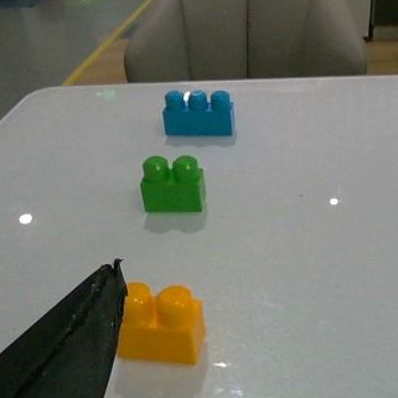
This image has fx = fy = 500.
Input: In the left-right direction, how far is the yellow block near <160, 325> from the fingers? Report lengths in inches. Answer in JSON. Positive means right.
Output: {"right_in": -3.4}
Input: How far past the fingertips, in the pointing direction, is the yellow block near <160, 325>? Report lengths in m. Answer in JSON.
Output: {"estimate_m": 0.176}
